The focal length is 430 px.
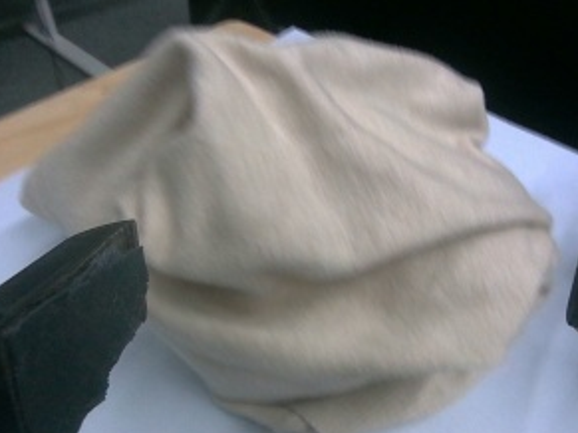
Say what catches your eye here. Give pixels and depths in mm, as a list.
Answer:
- cloth (312, 243): 164 mm

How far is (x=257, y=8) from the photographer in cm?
137.3

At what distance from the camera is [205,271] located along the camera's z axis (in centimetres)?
16.7

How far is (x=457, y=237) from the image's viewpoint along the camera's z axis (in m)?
0.182

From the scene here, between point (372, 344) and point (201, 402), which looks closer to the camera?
point (372, 344)

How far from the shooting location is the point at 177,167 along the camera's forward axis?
0.168m

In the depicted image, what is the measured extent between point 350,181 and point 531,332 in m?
0.205

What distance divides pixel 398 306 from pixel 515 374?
5.47 inches

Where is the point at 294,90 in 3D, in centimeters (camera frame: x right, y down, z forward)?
(0.3, -5.1, 17.7)

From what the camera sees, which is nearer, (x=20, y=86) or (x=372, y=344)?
(x=372, y=344)

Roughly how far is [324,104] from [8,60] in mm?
1667

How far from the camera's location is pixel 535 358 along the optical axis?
0.895ft

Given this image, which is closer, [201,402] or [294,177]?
[294,177]

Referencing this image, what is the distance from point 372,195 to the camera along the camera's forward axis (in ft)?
0.564

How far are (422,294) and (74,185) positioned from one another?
17.4 cm

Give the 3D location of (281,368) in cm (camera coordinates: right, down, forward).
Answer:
(-0.3, 6.6, 18.5)

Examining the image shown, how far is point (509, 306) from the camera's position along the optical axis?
0.185 metres

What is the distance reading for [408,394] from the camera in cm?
22.8
